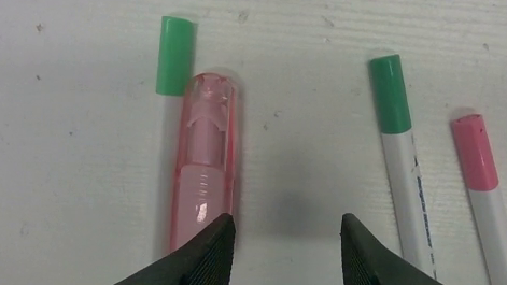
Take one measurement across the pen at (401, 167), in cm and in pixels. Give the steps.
Physical size ≈ 1.3 cm
Endpoints: (386, 170), (418, 165)
Apparent size = √((418 - 386)² + (170 - 165)²) = 32 px
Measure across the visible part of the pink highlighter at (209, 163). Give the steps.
Physical size ≈ 2.5 cm
Endpoints: (176, 161), (234, 165)
Apparent size = √((234 - 176)² + (165 - 161)²) = 58 px
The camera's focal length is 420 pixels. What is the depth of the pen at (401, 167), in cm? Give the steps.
Depth = focal length · physical size / apparent size = 420 · 1.3 / 32 = 17.1 cm
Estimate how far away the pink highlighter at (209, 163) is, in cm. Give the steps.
Depth = focal length · physical size / apparent size = 420 · 2.5 / 58 = 18.1 cm
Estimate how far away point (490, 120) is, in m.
0.17
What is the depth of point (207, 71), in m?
0.17
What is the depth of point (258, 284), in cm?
19.6
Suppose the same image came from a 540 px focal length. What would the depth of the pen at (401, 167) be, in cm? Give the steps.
Depth = focal length · physical size / apparent size = 540 · 1.3 / 32 = 21.9 cm
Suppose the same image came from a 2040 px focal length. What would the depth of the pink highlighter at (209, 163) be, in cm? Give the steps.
Depth = focal length · physical size / apparent size = 2040 · 2.5 / 58 = 87.9 cm
